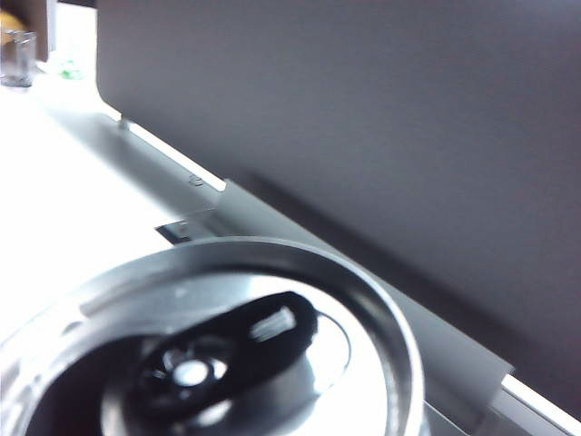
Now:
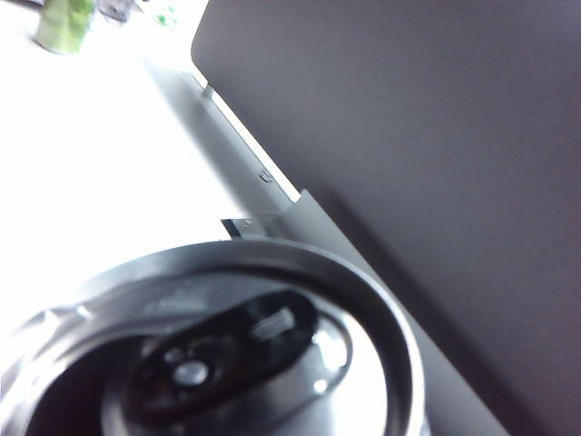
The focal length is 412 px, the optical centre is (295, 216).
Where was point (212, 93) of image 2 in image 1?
[129, 124]
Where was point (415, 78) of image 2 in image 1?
[282, 46]
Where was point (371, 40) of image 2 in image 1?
[237, 26]
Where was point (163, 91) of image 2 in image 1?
[75, 133]
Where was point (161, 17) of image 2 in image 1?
[64, 72]
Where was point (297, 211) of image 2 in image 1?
[227, 199]
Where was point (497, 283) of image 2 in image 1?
[402, 198]
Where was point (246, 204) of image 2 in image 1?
[178, 209]
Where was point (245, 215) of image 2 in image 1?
[179, 218]
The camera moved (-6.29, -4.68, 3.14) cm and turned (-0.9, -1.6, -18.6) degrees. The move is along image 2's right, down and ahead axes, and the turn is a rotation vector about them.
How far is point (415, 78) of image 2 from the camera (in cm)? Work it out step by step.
In image 1: (282, 46)
Lens distortion: small
With the camera's turn undone = (282, 46) rotated by (0.9, 1.6, 18.6) degrees = (350, 45)
Disparity in x = 350 - 415 = -65 px
Pixels from centre = 350 - 295 = 55 px
Depth = (focal length * move right - pixels from centre * move ahead) / disparity = (412 * (-6.29) - 55 * 3.14) / (-65) = (-2591.48 - 172.7) / (-65) = -2764.18 / (-65) = 42.5 cm
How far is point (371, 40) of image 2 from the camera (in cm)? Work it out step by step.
In image 1: (237, 26)
Lens distortion: small
With the camera's turn undone = (237, 26) rotated by (0.9, 1.6, 18.6) degrees = (313, 12)
Disparity in x = 313 - 371 = -58 px
Pixels from centre = 313 - 295 = 18 px
Depth = (focal length * move right - pixels from centre * move ahead) / disparity = (412 * (-6.29) - 18 * 3.14) / (-58) = (-2591.48 - 56.52) / (-58) = -2648 / (-58) = 45.7 cm
